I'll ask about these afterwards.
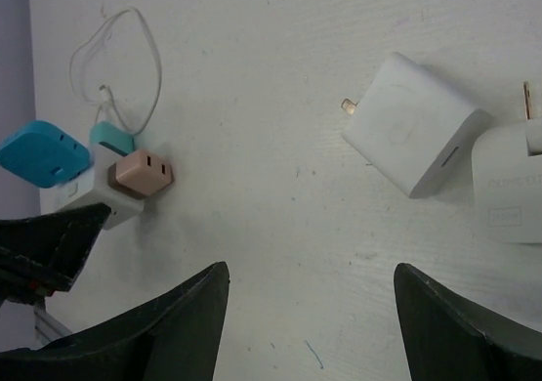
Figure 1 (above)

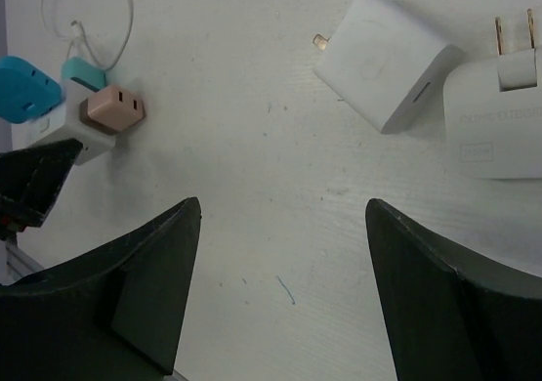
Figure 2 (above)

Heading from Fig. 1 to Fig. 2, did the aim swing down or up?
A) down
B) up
A) down
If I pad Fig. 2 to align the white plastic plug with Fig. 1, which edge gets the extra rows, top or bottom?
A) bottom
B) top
B) top
